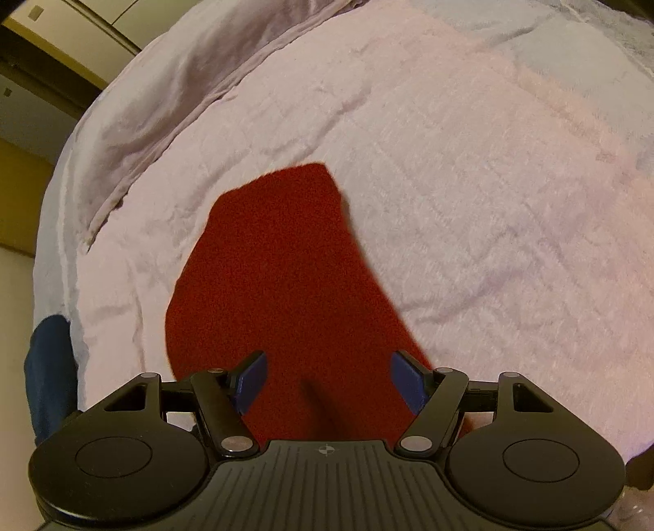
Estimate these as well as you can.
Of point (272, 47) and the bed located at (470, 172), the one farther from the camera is point (272, 47).
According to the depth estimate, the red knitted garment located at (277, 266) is 0.30 m from the camera.
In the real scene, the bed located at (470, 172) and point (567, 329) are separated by 0.17 m, point to point.
